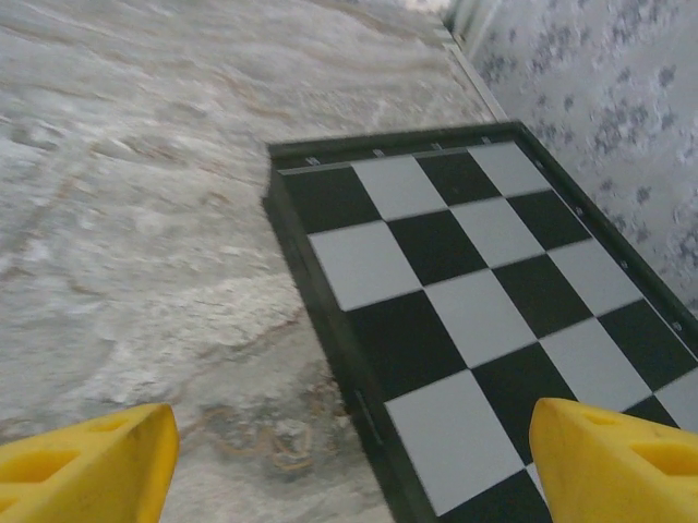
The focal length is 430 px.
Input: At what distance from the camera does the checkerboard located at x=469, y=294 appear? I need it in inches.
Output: 7.6
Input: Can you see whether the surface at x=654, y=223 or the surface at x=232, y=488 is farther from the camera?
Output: surface at x=654, y=223
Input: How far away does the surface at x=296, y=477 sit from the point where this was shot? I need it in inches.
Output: 6.7
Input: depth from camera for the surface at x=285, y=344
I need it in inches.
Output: 8.0
